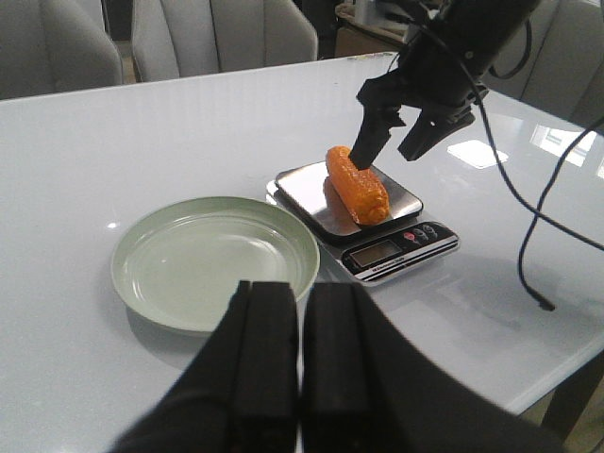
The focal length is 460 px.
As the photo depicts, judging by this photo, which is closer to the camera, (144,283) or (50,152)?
(144,283)

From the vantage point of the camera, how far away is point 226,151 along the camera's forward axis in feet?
2.256

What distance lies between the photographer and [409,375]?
0.246 feet

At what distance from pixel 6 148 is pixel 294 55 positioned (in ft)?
2.556

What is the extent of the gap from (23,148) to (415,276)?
558mm

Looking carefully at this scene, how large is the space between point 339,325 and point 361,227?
1.309 feet

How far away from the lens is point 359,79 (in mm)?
988

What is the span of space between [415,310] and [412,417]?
1.326 ft

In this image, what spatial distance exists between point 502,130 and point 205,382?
846 mm

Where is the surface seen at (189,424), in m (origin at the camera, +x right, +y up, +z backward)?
(-0.016, -0.031, -0.066)

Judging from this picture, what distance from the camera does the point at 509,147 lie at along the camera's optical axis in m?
0.764

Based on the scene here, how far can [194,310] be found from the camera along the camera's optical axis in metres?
0.417

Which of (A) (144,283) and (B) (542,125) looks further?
(B) (542,125)

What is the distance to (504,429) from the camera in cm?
6.2

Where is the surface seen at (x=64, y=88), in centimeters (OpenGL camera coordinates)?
(-52.3, 25.7, -102.4)

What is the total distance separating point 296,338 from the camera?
0.093 metres

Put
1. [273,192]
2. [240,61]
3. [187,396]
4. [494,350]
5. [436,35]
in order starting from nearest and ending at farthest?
[187,396], [436,35], [494,350], [273,192], [240,61]

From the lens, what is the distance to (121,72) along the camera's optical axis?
1020 mm

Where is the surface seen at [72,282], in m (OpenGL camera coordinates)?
(-0.220, -0.074, -0.445)

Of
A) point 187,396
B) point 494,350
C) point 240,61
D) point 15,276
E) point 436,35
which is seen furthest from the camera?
point 240,61

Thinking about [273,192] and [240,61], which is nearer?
[273,192]

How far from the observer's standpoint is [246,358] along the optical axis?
8.3cm

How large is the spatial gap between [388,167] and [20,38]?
83.0 centimetres
